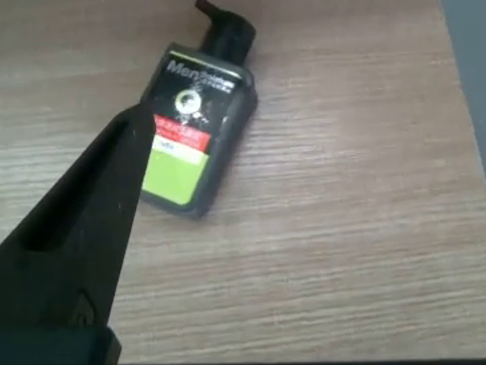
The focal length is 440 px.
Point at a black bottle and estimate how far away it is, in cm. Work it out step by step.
Pixel: (202, 95)
Edges: (153, 203), (238, 15)
Size in the image = √((238 - 153)² + (203 - 15)²) = 206 px
Actual size ≈ 13.2 cm
Depth = focal length × actual size / size in the image = 440 × 13.2 / 206 = 28.2 cm
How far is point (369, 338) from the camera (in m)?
0.285
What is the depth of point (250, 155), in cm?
31.4
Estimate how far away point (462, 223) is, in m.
0.303
